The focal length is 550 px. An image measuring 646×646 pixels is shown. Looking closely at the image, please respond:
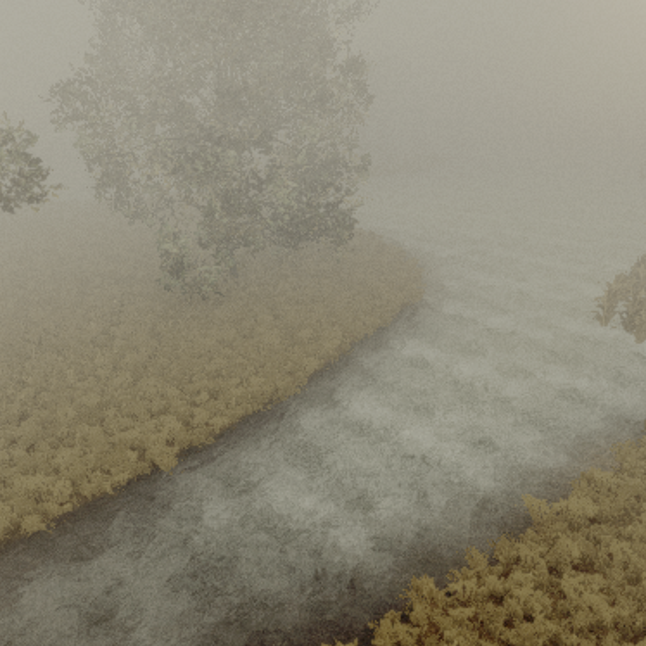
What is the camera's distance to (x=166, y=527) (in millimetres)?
12747

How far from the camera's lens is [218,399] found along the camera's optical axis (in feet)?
59.3

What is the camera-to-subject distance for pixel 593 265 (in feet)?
109

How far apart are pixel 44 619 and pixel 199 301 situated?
17544 millimetres

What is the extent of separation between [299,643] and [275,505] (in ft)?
13.2

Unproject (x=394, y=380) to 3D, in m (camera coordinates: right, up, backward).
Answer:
(2.39, -2.14, -20.18)

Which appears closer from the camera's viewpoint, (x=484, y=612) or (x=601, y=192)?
(x=484, y=612)

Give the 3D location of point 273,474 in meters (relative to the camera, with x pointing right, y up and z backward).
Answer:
(-1.42, -4.21, -14.92)

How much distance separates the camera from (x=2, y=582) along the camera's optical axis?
35.5ft

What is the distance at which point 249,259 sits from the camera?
32.0 meters

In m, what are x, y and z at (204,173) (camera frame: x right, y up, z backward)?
(-4.97, 6.03, -22.71)

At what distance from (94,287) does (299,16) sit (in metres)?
16.4

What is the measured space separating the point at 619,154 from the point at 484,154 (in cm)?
1503

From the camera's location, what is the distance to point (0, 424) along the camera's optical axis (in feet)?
53.5

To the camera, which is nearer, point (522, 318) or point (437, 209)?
point (522, 318)

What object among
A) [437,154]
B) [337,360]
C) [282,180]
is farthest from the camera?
[437,154]

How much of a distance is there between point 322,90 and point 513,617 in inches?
977

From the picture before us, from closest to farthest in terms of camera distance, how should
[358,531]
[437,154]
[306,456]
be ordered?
[358,531] < [306,456] < [437,154]

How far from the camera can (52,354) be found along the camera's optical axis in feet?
66.4

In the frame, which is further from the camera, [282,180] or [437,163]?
[437,163]

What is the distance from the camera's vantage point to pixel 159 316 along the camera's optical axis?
23.9 metres

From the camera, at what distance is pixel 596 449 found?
647 inches
